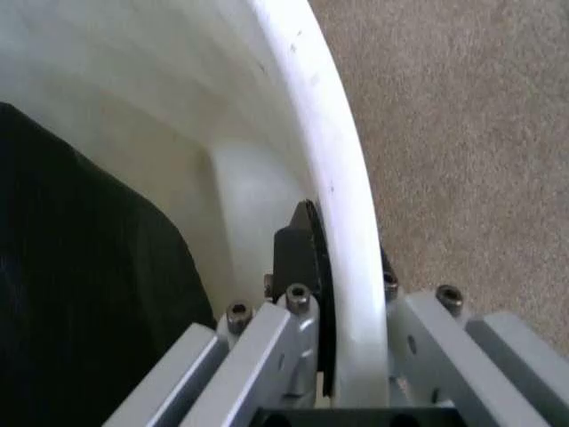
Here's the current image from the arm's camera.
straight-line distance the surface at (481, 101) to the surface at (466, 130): 27 millimeters
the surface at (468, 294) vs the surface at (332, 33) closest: the surface at (468, 294)
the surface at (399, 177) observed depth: 311 millimeters
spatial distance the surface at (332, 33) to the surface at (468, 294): 262 millimeters
